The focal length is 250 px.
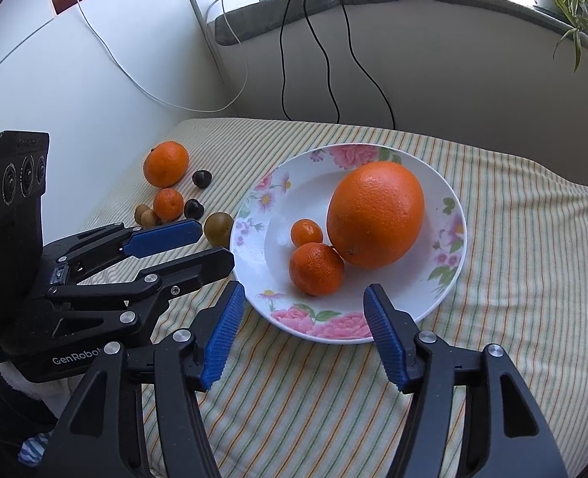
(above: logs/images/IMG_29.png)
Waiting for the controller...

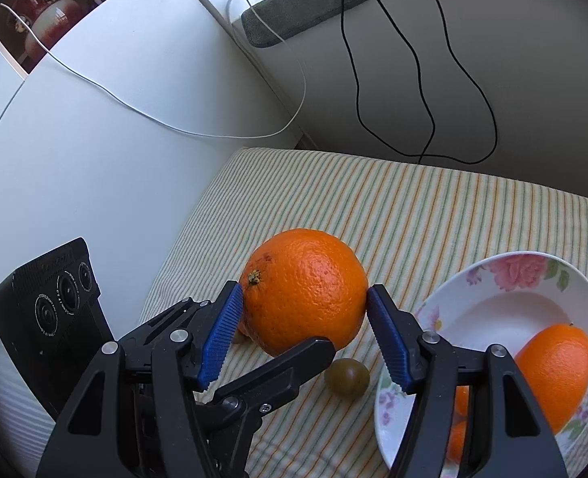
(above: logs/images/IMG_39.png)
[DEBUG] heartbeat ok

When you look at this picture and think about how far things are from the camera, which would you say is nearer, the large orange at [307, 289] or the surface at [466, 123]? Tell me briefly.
The large orange at [307, 289], by the look of it.
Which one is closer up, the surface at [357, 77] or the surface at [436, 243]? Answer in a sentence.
The closer one is the surface at [436, 243].
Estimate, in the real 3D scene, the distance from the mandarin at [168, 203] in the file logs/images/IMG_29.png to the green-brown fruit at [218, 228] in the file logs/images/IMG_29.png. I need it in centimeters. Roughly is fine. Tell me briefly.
Around 9 centimetres, point to point.
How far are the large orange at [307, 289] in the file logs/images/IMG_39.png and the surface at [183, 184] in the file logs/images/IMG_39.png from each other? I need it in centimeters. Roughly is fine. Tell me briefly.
Just about 34 centimetres.
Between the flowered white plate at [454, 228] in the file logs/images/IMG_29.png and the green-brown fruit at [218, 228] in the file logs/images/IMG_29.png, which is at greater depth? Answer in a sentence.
The green-brown fruit is further away.
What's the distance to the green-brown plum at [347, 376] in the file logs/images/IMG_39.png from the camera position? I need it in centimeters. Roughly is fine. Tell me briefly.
Roughly 15 centimetres from the viewpoint.
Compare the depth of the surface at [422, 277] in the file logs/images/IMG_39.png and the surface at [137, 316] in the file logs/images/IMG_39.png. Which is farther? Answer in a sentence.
I'd go with the surface at [137, 316] in the file logs/images/IMG_39.png.
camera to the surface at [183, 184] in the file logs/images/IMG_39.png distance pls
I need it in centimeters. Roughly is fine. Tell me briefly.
Estimated at 36 centimetres.
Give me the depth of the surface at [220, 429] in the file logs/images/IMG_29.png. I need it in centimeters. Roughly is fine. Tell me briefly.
Roughly 13 centimetres from the viewpoint.
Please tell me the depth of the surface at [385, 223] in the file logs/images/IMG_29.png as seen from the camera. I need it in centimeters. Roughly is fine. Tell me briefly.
13 centimetres.
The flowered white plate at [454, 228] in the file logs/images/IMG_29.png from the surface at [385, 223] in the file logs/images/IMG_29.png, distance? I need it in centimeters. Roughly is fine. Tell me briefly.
About 6 centimetres apart.
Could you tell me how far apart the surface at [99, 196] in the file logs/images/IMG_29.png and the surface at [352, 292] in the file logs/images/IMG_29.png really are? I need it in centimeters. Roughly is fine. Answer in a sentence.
That's roughly 49 centimetres.
